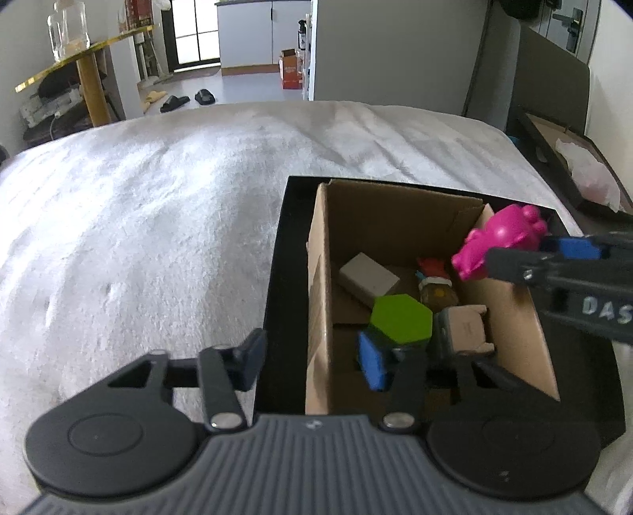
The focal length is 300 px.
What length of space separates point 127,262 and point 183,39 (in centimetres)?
326.9

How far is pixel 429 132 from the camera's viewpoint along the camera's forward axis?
535 mm

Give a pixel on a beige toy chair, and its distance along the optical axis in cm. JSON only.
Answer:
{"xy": [464, 328], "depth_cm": 20.3}

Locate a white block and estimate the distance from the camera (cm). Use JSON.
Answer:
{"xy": [368, 277], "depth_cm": 25.5}

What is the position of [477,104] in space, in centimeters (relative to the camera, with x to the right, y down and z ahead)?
(96.4, -91.7, 133.4)

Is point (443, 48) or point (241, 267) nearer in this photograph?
point (241, 267)

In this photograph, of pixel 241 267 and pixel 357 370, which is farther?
pixel 241 267

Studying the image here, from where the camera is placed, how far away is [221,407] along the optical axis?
0.06m

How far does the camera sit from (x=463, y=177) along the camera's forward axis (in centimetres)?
44.0

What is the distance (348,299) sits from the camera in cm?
26.1

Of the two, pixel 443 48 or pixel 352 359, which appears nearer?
pixel 352 359

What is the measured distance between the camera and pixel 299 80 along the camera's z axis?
72.85 inches

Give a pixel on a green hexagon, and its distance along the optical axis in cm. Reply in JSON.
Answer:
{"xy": [401, 318], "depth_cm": 20.1}

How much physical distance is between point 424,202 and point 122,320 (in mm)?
305

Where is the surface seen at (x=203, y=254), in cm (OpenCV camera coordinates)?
(-11.4, -0.8, 29.6)

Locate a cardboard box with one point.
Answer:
(320, 285)

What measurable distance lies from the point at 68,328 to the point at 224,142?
0.39m

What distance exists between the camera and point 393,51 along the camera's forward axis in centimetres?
121.1

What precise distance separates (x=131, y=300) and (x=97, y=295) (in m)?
0.06

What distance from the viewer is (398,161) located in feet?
1.51

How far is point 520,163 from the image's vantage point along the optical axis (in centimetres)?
48.5

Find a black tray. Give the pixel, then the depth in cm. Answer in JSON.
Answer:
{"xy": [283, 253], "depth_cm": 29.1}
